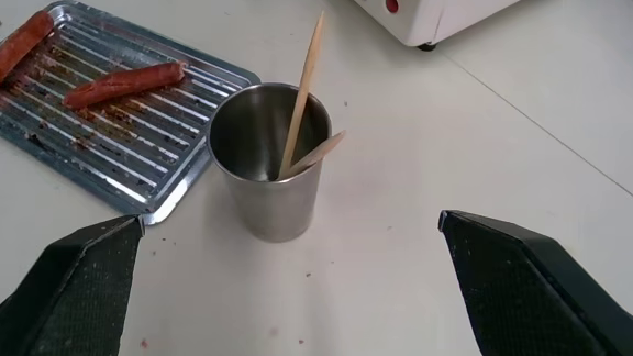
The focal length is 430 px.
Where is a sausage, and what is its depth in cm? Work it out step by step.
Pixel: (125, 81)
Opposite edges: (64, 99), (182, 68)
Size in the image = sqrt((182 - 64)^2 + (99 - 68)^2) = 122 px
Actual size ≈ 9.5 cm
Distance from the camera = focal length * actual size / size in the image = 430 * 9.5 / 122 = 33.5 cm
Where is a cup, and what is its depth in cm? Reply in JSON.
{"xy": [248, 130], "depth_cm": 25.0}
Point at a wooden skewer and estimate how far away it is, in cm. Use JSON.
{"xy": [314, 48], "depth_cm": 22.5}
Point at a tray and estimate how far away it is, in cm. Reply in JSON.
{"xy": [135, 152], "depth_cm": 32.3}
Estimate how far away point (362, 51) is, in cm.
36.9
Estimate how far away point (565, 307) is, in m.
0.06
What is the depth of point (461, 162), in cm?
30.7
